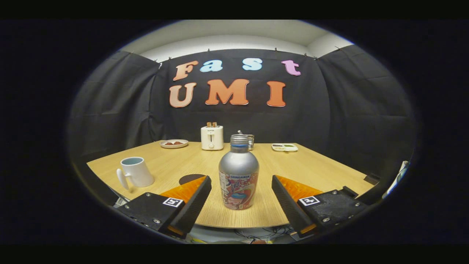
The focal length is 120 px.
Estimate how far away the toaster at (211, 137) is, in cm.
76.4
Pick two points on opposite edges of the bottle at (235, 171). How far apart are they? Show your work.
True size ≈ 6.8 cm
Opposite edges: (218, 171), (258, 171)
Size in pixels = 258 - 218 = 40 px
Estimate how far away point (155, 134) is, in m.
1.059
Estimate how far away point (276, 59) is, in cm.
90.9
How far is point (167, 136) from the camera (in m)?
1.102
